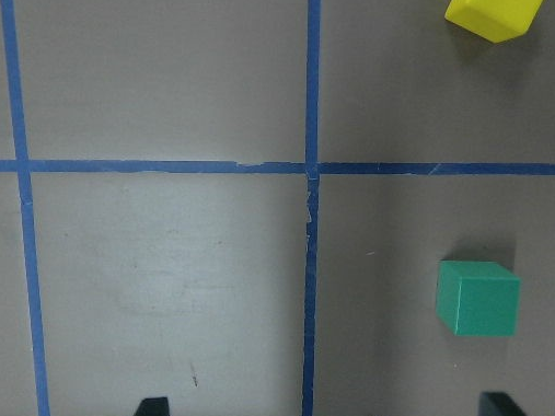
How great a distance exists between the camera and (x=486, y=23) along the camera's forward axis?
0.376 metres

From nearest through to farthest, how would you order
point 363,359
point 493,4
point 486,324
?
point 493,4
point 486,324
point 363,359

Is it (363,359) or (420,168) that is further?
(363,359)

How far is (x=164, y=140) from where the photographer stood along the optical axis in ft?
1.383

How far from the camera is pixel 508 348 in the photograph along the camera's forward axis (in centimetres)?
45.7

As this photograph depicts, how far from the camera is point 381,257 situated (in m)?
0.441

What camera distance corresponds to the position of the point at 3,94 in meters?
0.414

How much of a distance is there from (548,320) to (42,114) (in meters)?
0.472

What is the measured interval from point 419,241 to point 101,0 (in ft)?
1.068

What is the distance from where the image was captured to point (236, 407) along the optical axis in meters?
0.463

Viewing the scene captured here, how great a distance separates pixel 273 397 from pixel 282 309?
0.086 m

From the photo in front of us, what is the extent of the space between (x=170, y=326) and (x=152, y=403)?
31.9 cm

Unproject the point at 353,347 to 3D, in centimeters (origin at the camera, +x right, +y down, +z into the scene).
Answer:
(6.8, 12.6, 45.4)

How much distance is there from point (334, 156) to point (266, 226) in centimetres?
8.3

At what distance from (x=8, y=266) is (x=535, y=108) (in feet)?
1.528

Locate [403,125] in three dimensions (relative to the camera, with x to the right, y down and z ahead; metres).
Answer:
(0.104, -0.068, 0.422)

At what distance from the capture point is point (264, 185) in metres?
0.429

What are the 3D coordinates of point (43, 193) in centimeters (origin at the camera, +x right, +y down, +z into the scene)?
(-19.6, -1.2, 42.8)

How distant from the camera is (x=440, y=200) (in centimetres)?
43.3

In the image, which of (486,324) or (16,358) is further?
(16,358)

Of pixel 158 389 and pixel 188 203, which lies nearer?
pixel 188 203

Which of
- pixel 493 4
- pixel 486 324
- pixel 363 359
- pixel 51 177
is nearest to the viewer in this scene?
pixel 493 4

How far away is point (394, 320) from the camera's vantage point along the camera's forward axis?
45.1 cm
